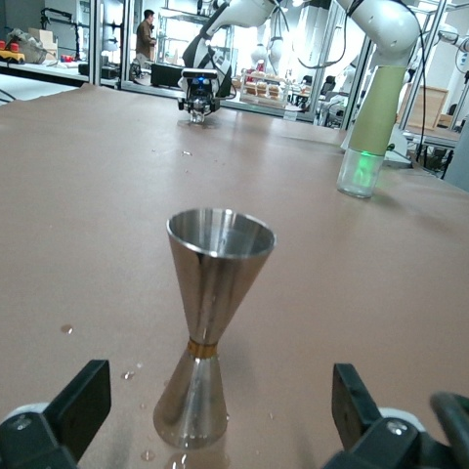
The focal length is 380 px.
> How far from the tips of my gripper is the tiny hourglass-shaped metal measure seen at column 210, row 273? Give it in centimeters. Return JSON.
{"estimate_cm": 5.1}
